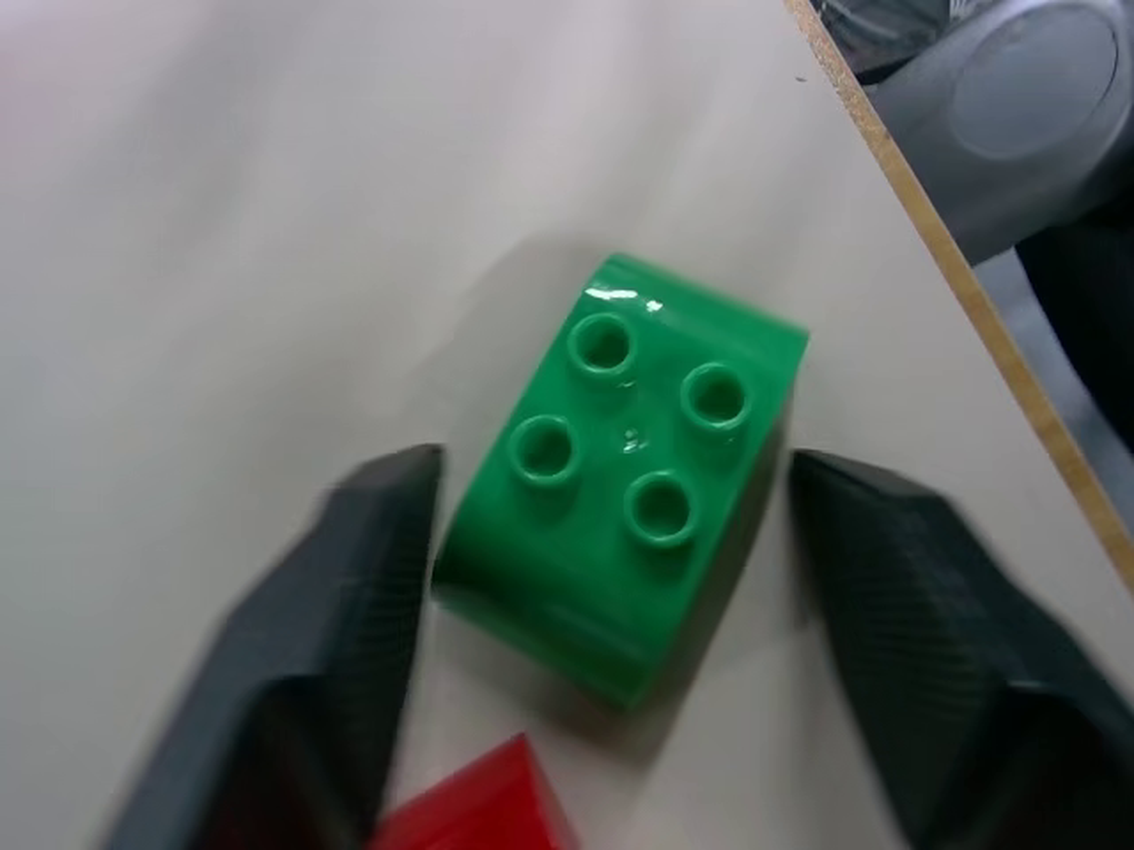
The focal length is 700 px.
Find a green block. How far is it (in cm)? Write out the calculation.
Location: (619, 466)
Edge pixels: (533, 656), (705, 290)
Size in the image = sqrt((705 - 533)^2 + (656 - 290)^2) = 404 px
Real size ≈ 5.4 cm
Depth = focal length * real size / size in the image = 700 * 5.4 / 404 = 9.4 cm
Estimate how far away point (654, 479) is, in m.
0.085
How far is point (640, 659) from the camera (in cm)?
8.6
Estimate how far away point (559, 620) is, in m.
0.086
